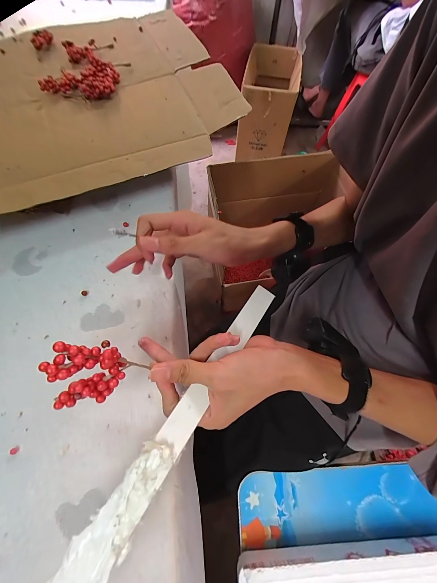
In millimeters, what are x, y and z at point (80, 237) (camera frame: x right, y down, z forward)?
(-215, -84, 365)

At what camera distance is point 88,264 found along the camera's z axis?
0.348m

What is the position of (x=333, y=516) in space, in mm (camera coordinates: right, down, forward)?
(189, 369, 386)

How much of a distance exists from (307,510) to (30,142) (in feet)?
2.363

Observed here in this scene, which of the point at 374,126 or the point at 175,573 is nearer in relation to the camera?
the point at 175,573

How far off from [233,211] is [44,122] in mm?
559

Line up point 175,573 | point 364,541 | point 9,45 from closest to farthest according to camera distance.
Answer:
point 175,573, point 364,541, point 9,45

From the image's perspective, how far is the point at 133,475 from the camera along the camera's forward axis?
172mm

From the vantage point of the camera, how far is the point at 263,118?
3.841 feet

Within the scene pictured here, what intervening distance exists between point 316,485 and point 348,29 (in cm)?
209.5

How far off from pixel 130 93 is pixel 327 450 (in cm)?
69.4

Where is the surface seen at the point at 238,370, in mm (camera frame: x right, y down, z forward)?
(17, 66, 197)

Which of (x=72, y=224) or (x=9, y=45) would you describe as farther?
(x=9, y=45)

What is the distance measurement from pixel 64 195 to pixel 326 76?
1.870 metres

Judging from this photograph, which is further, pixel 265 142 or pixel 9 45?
pixel 265 142

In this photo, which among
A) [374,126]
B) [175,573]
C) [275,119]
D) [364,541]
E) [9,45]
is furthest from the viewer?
[275,119]

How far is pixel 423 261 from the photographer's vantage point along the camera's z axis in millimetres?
227

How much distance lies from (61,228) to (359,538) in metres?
0.677

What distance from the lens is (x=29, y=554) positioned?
8.46 inches

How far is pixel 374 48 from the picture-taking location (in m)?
1.069

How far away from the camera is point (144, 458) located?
0.178m

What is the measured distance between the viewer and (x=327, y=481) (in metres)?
0.399

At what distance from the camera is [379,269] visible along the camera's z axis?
29.1 cm
